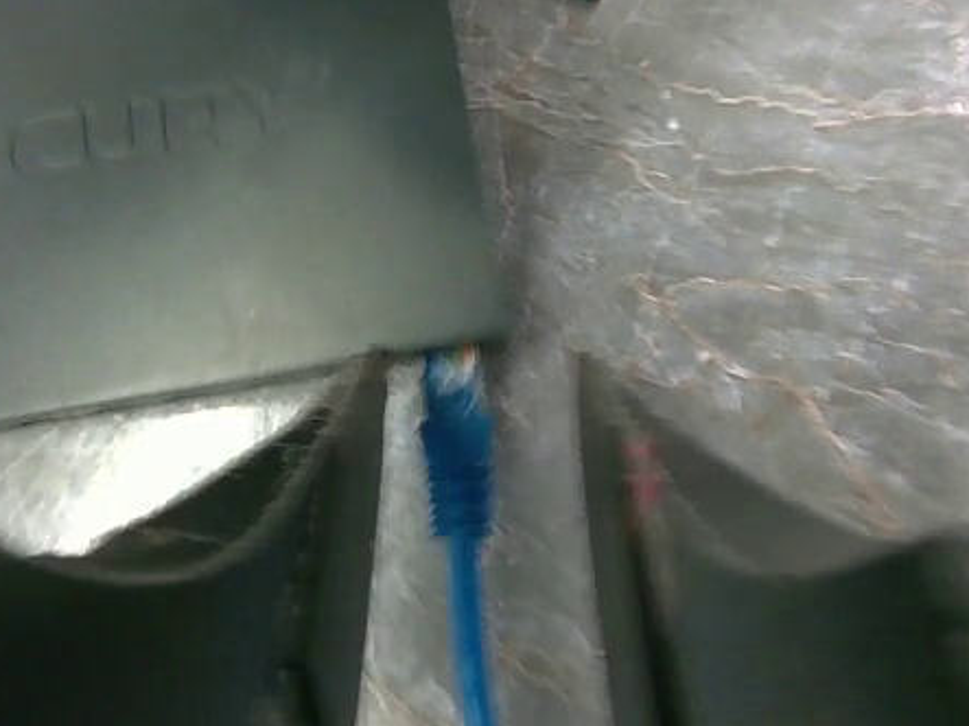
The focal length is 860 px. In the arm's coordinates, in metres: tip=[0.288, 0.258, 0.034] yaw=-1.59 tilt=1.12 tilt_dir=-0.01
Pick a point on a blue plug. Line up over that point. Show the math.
Blue plug: pixel (456, 420)
Going straight down, the gripper lands at: (486, 387)
Offset right in the image: about -0.006 m
Offset up in the image: about -0.007 m
Image right, in the arm's axes = (cos(yaw), sin(yaw)) = (cos(-1.59), sin(-1.59)) = (-0.019, -1.000)
Image up, in the arm's axes = (-sin(yaw), cos(yaw)) = (1.000, -0.019)
Move = offset right * image right + offset up * image up = -0.006 * (-0.019, -1.000) + (-0.007) * (1.000, -0.019) = (-0.007, 0.006) m
Target = tip + move = (0.288, 0.258) + (-0.007, 0.006) = (0.281, 0.264) m
Distance to move = sqrt((-0.007)^2 + 0.006^2) = 0.009 m
Lined up to begin with (within 0.02 m)? 0.009 < 0.02, so yes
